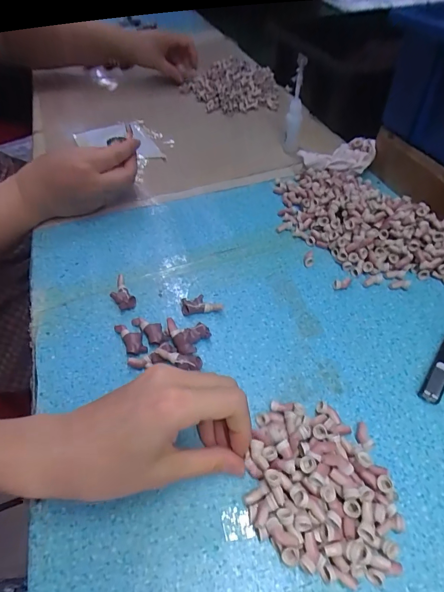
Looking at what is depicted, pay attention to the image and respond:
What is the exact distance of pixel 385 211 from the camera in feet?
1.216

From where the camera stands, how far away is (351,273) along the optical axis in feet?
1.184

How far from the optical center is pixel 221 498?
0.787 feet

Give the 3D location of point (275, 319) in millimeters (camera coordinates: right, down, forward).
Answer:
(49, 22, 330)

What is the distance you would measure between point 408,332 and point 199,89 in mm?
530

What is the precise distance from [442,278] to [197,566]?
1.056ft

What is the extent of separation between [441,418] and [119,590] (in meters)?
0.244

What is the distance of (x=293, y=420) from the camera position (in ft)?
0.861

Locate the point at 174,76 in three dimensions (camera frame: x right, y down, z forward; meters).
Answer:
(-0.082, -0.383, 0.631)

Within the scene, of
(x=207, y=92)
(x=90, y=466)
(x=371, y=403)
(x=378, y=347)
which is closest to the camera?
(x=90, y=466)

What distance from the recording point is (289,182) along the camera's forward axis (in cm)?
44.4

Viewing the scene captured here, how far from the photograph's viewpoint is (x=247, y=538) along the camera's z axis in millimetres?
225

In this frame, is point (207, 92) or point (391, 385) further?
point (207, 92)

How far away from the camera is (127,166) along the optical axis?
40.7 centimetres

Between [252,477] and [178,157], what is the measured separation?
42.4cm

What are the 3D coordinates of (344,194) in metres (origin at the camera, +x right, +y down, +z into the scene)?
(0.134, -0.111, 0.397)

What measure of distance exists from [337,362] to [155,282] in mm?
186

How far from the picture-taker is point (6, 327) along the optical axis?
503 mm

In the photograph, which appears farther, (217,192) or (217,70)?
(217,70)

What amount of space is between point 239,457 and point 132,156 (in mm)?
336

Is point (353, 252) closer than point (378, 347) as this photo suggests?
No

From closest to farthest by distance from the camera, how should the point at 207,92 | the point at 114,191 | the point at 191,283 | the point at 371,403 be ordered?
1. the point at 371,403
2. the point at 191,283
3. the point at 114,191
4. the point at 207,92

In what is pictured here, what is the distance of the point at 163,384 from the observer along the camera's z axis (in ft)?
0.685
